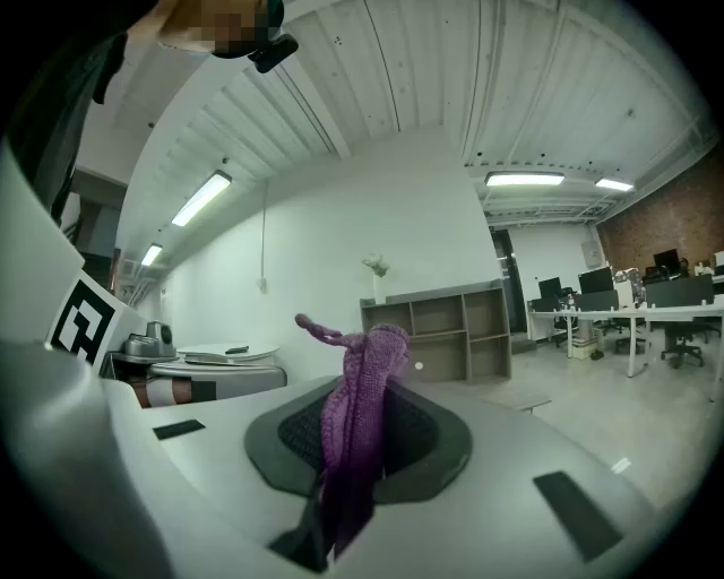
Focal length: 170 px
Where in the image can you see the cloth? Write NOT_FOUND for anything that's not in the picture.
(352, 435)
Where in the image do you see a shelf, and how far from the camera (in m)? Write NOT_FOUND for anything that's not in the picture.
(448, 330), 0.93 meters
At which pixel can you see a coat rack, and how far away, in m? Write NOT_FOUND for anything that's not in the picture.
NOT_FOUND
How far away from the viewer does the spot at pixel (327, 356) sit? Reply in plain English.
1.20 meters, roughly.
